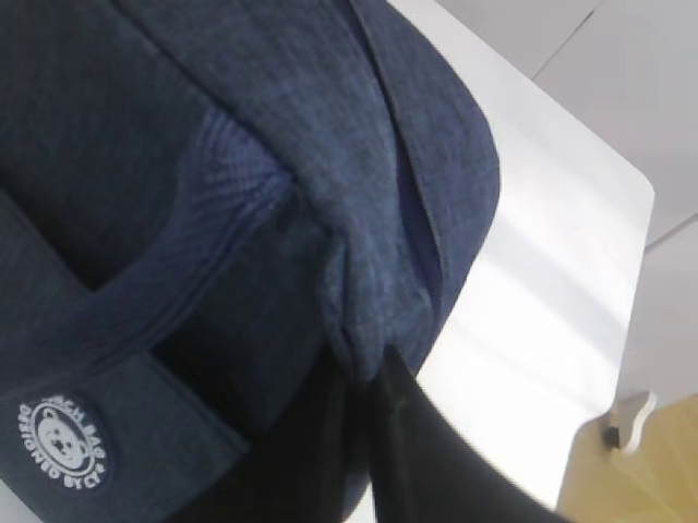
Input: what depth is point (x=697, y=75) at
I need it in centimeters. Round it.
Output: 76 cm
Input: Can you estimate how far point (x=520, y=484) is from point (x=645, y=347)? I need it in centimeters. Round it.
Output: 111 cm
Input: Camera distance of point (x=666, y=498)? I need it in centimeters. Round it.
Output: 140 cm
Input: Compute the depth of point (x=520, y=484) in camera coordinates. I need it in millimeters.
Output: 322 mm
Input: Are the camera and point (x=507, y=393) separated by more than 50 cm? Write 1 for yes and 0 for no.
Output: 0
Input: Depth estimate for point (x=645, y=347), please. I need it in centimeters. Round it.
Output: 126 cm
